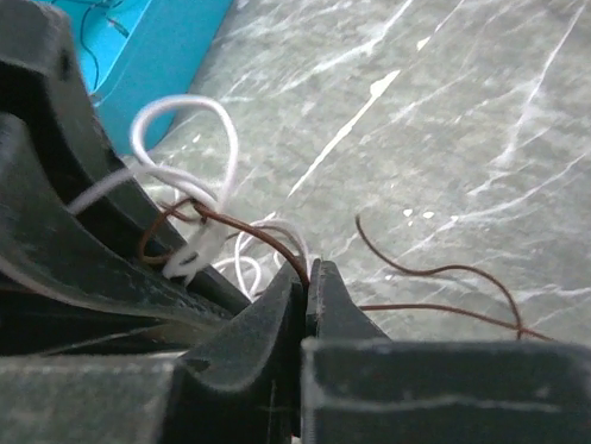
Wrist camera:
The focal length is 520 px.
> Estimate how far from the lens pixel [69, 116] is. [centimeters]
Approximately 11.7 centimeters.
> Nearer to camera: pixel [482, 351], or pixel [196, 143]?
Pixel [482, 351].
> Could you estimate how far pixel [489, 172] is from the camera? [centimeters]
Approximately 24.8 centimeters.
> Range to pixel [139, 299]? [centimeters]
Approximately 13.6 centimeters.
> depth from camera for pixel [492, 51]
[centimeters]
Approximately 28.0 centimeters.
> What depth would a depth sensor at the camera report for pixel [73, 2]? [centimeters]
Approximately 50.8 centimeters.
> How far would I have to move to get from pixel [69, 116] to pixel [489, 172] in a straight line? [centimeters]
Approximately 19.6 centimeters.
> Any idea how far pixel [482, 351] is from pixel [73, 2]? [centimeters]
Approximately 57.1 centimeters.
